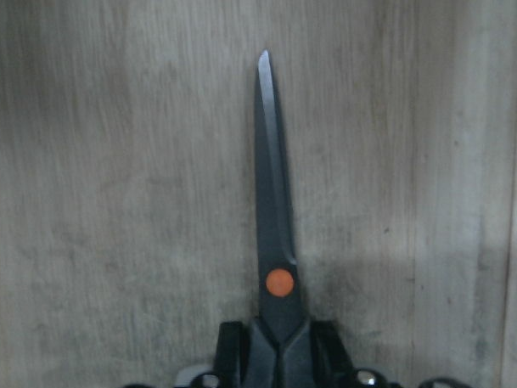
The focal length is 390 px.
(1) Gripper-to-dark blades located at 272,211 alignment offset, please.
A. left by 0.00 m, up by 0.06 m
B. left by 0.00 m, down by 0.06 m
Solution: A
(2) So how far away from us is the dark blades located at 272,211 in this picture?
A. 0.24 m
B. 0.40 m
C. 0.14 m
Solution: C
